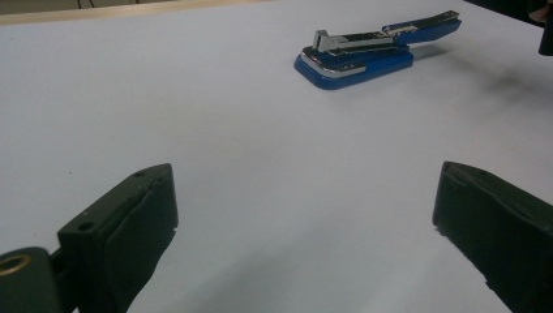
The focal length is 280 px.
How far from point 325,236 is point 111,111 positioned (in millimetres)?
175

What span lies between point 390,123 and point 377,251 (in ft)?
0.395

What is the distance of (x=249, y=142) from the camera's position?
7.89 inches

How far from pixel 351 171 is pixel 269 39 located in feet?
0.659

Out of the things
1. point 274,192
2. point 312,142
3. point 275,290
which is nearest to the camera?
point 275,290

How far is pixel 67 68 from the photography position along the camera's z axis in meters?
0.238

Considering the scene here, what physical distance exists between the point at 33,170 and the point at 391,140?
0.239m

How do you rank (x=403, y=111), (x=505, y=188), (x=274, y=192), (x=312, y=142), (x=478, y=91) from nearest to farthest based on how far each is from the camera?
1. (x=505, y=188)
2. (x=274, y=192)
3. (x=312, y=142)
4. (x=403, y=111)
5. (x=478, y=91)

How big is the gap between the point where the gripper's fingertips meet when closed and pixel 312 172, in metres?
0.075

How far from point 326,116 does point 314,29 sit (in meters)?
0.176

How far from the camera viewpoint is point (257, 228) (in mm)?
154

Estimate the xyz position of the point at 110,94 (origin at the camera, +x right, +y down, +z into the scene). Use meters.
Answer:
(-0.131, -0.049, 0.221)

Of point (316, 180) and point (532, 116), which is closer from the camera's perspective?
point (316, 180)

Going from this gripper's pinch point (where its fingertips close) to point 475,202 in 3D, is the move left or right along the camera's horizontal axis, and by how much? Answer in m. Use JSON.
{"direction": "right", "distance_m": 0.044}

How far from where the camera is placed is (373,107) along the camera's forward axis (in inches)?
9.75

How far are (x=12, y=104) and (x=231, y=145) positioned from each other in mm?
160

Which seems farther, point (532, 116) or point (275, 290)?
point (532, 116)

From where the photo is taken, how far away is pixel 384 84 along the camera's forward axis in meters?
0.278

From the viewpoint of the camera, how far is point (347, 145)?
8.26 inches

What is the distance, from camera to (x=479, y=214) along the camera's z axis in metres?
0.074

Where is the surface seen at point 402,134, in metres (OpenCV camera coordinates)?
(0.100, -0.017, 0.226)

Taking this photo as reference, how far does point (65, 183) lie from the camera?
6.33 inches

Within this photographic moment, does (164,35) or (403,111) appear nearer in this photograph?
(403,111)

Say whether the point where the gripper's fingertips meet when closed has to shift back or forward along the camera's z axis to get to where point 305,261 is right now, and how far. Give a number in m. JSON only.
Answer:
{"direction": "forward", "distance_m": 0.031}

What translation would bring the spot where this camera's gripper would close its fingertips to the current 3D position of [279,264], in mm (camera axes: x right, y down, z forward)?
(-8, 47, 29)

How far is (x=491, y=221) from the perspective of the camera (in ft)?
0.233

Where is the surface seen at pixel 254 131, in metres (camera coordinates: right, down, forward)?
(-0.016, -0.019, 0.209)
